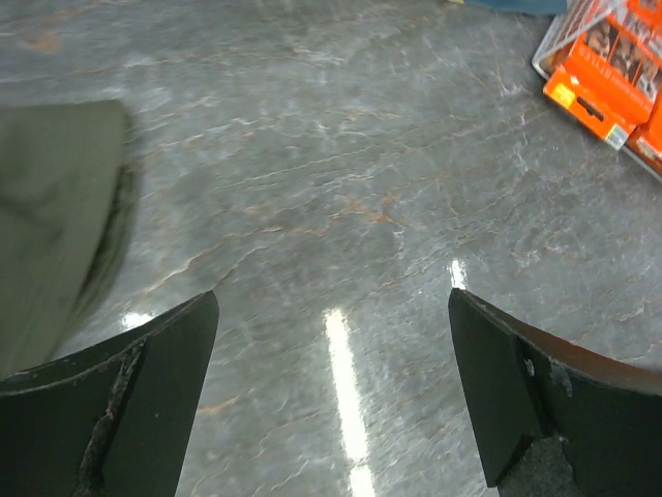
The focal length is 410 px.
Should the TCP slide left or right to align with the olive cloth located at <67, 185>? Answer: left
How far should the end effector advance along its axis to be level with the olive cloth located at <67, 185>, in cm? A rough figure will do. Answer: 9
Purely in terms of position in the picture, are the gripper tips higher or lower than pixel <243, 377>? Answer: higher
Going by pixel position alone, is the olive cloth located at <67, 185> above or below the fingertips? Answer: above
